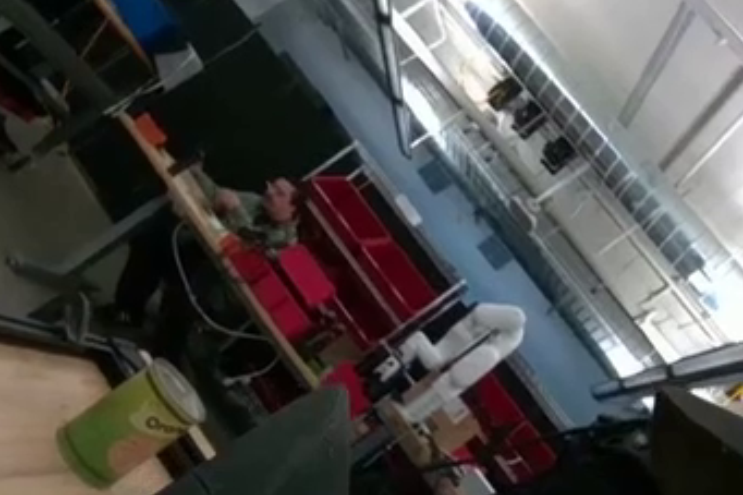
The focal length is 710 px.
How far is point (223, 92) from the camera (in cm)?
446.9
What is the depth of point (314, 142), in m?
4.534
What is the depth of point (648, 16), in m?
3.346
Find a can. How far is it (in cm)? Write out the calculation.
Position in the image: (138, 421)
Opposite edges: (107, 395), (152, 457)
Apparent span = sqrt((152 - 107)^2 + (457 - 395)^2) = 77 px
Actual span: about 6.5 cm
Distance = focal length * actual span / apparent span = 710 * 6.5 / 77 = 59.9 cm
